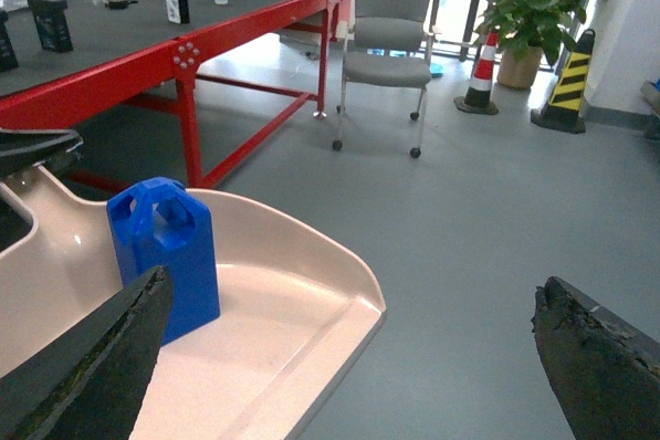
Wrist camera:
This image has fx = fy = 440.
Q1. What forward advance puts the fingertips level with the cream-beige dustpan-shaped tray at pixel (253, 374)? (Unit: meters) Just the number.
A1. 0.083

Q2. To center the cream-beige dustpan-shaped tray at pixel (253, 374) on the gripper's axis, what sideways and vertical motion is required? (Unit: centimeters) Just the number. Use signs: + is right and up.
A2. [-4.4, -14.6]

